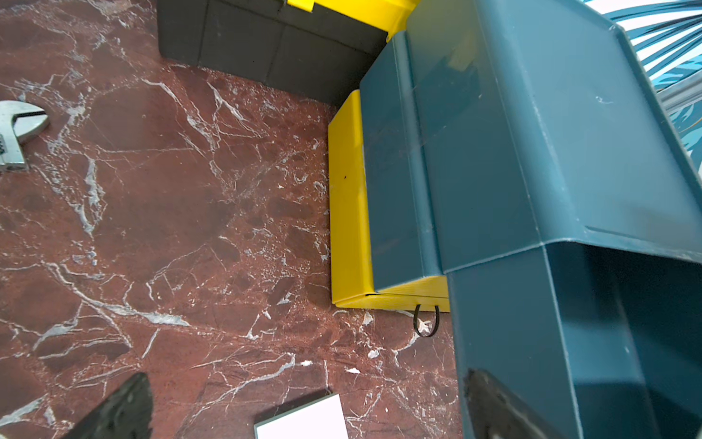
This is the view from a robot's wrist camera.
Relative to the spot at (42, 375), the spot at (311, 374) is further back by 9.9 cm.
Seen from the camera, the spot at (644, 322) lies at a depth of 27.6 cm.
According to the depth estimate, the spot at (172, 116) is 30.4 cm from the camera.
